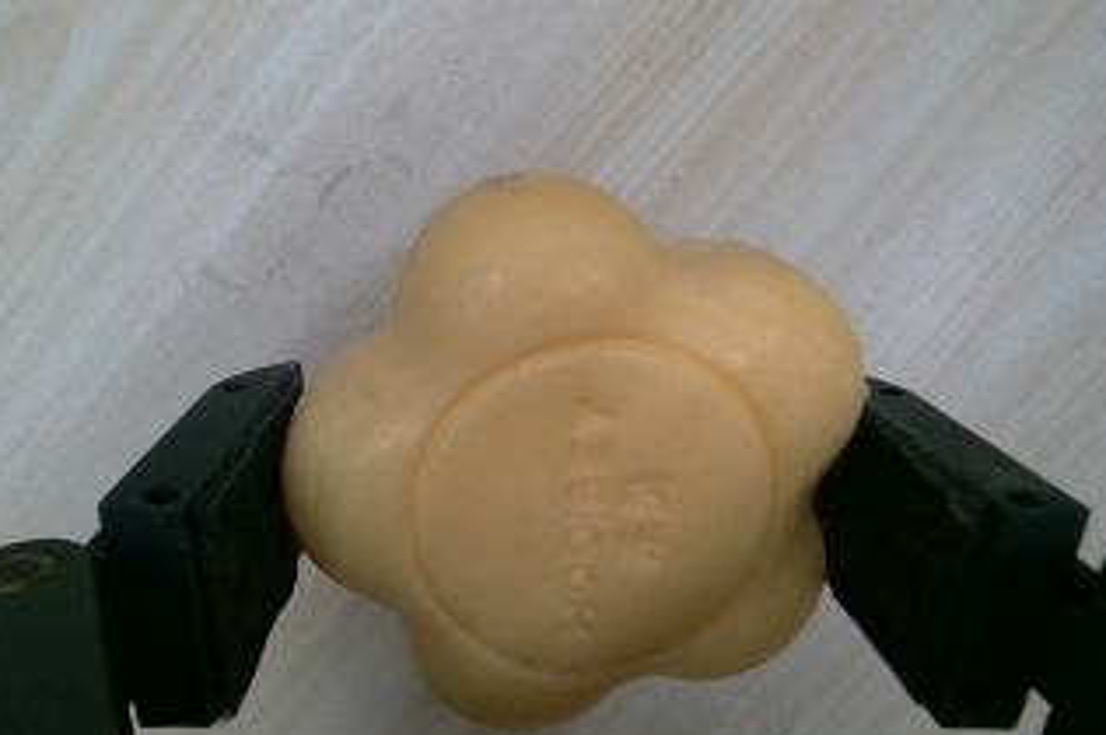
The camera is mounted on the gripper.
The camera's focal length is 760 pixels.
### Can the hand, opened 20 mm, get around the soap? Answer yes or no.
No.

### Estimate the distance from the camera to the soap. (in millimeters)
Roughly 75 mm.

